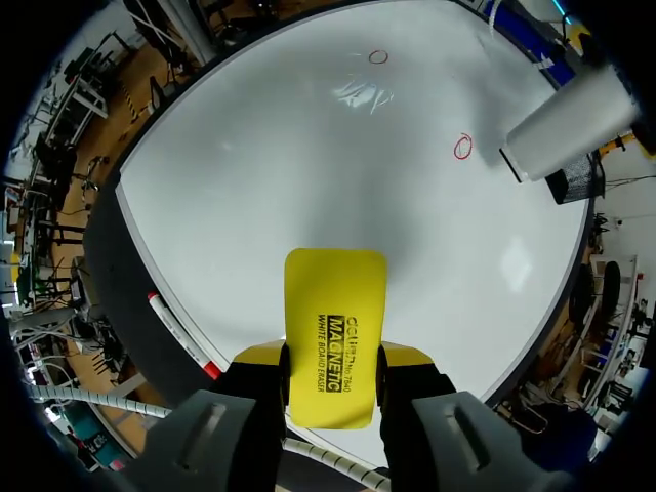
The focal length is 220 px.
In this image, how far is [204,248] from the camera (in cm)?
18.4

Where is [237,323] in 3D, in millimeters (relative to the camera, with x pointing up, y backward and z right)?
(-69, -183, -91)

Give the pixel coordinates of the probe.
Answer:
(569, 123)

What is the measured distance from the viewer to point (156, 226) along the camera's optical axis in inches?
7.22

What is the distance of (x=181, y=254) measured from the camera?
183mm

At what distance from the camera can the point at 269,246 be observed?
0.184 meters

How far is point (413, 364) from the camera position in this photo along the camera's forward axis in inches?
3.08

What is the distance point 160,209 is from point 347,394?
0.253 m

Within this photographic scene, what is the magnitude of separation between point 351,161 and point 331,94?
86mm

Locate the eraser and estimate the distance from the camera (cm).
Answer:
[335,339], 9.2 cm

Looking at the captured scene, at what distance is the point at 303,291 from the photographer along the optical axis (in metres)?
0.092

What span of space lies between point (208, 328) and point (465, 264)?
0.265m

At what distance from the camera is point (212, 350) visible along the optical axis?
0.182 meters

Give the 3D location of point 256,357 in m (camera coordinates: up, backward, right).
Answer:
(-0.047, -0.083, -0.034)

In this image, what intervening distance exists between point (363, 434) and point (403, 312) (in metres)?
0.159

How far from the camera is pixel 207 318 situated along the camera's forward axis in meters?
0.182
